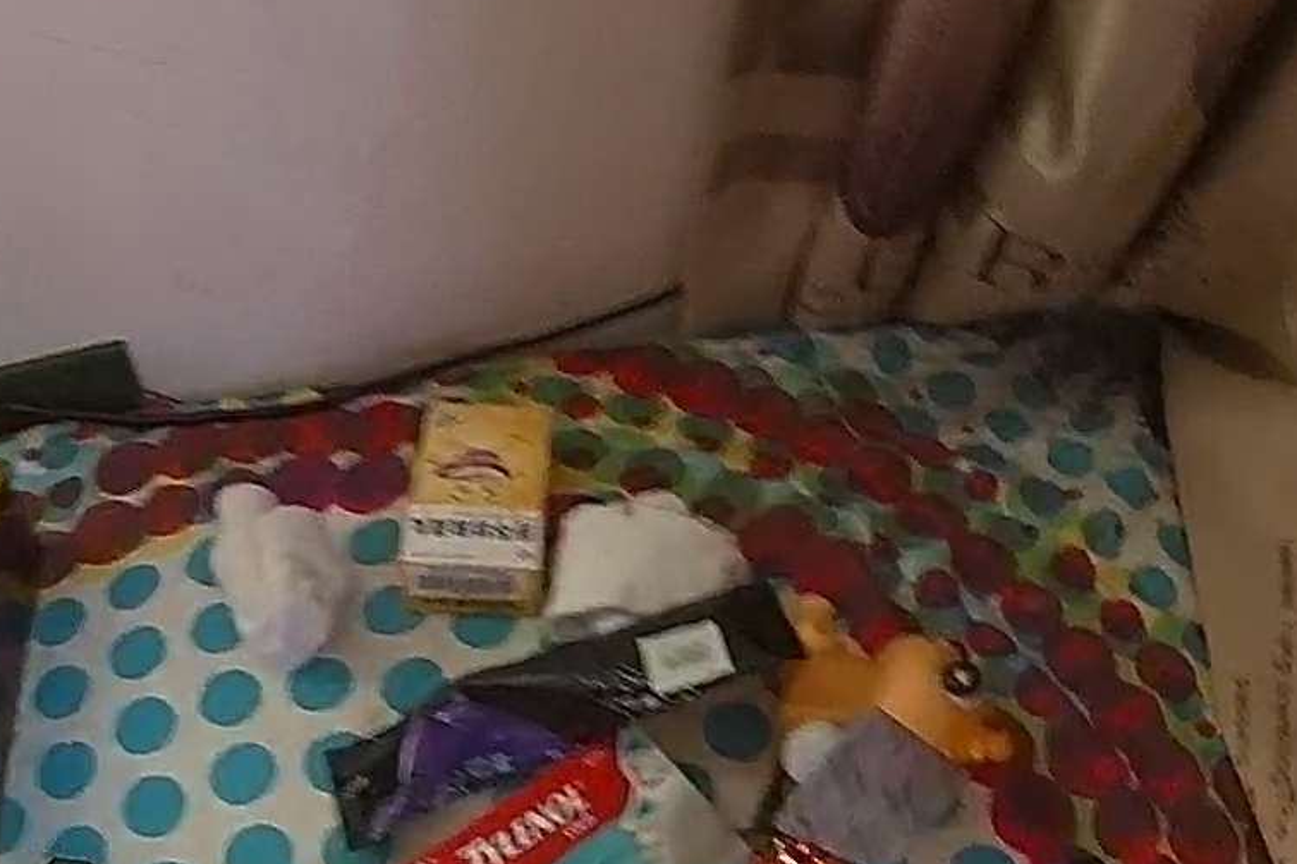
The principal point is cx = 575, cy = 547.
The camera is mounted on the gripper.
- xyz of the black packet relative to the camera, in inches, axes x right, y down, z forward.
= (-1.0, 2.0, 13.1)
